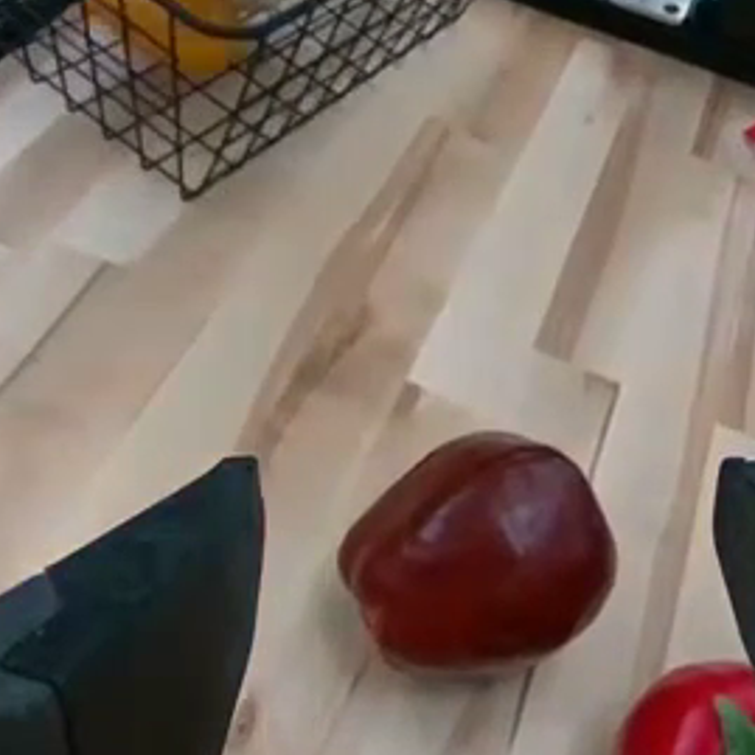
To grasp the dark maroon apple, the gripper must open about 8.1 centimeters.
